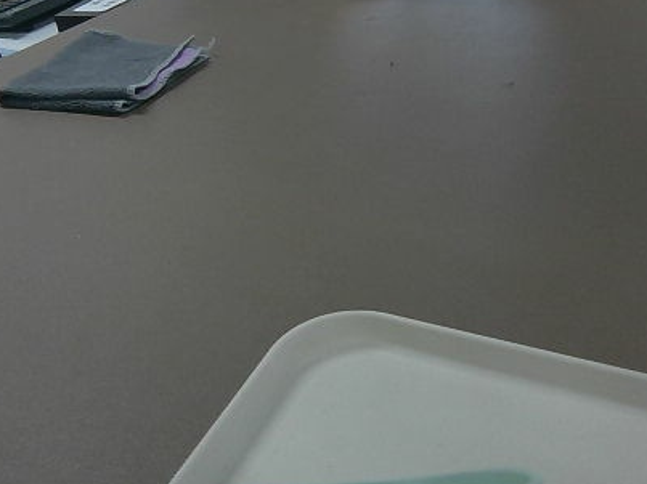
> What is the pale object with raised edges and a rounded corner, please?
A tray
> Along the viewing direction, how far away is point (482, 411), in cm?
The distance between the camera and point (482, 411) comes out to 26.1 cm.
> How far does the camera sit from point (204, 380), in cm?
The distance from the camera to point (204, 380) is 29.0 cm.
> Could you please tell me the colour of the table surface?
The table surface is greyish brown.
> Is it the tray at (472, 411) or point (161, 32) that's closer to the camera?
Comparing how far the tray at (472, 411) and point (161, 32) are from the camera, the nearer is the tray at (472, 411).
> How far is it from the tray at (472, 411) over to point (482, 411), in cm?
The distance from the tray at (472, 411) to point (482, 411) is 0.3 cm.
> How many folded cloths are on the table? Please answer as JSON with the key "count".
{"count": 1}
